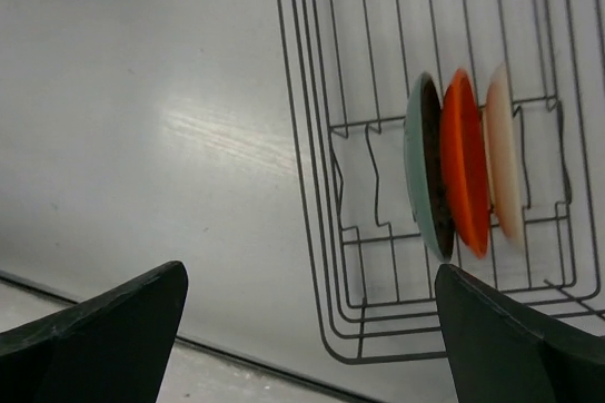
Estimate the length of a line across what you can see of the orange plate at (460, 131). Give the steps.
True size ≈ 13.1 cm
Opposite edges: (456, 72), (471, 248)
Size in pixels = √((471 - 456)² + (248 - 72)²) = 177 px
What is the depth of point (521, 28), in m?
0.411
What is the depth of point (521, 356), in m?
0.084
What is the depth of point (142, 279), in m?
0.123
